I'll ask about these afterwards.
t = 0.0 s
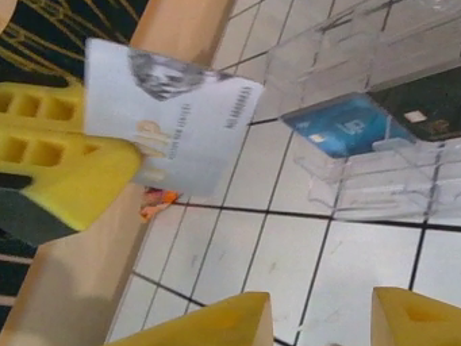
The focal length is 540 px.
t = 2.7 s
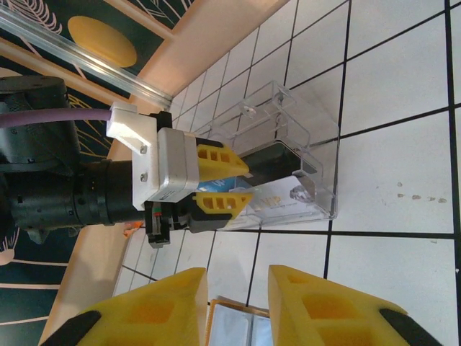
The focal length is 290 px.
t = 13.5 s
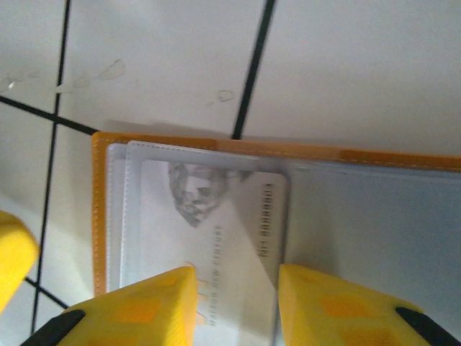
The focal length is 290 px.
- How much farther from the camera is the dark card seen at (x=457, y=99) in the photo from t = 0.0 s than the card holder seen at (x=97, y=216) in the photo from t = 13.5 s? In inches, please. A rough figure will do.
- 6 inches
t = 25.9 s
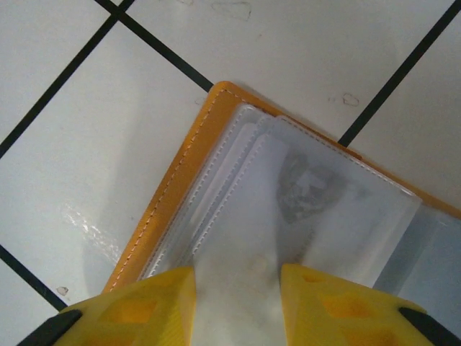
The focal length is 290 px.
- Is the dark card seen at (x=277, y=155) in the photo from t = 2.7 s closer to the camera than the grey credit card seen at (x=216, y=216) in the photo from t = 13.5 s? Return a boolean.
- false
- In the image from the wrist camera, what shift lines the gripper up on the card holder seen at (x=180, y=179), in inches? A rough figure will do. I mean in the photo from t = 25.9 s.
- 1 inch left / 1 inch up
